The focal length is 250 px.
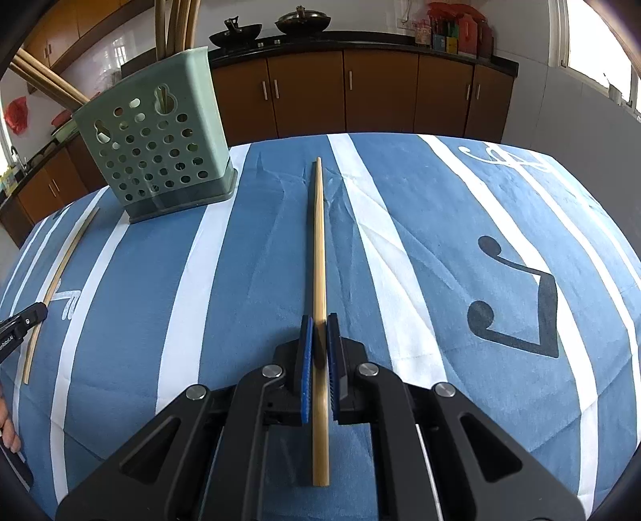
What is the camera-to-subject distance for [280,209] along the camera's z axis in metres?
0.206

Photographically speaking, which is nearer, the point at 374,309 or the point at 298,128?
the point at 374,309

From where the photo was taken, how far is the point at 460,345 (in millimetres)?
119

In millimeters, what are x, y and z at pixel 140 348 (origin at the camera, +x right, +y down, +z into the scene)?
(-121, 60, 126)

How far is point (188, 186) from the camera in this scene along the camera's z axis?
205mm

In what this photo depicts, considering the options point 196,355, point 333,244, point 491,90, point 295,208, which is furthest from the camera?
point 491,90

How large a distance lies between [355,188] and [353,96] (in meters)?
1.234

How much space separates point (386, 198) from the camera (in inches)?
8.22

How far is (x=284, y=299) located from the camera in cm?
14.9

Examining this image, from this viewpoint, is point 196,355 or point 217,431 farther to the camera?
point 196,355

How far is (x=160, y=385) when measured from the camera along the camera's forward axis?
4.38 inches

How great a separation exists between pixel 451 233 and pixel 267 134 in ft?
4.414

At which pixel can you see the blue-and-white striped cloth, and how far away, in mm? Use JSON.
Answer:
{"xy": [400, 240], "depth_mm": 175}

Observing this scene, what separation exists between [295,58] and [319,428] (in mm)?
1385

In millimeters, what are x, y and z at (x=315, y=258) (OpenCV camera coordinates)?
(-3, -1, 161)

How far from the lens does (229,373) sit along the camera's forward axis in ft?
0.389

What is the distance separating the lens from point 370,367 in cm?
7.9

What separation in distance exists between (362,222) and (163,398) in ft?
0.610

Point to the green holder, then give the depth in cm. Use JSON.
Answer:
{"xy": [160, 148], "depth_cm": 16.6}
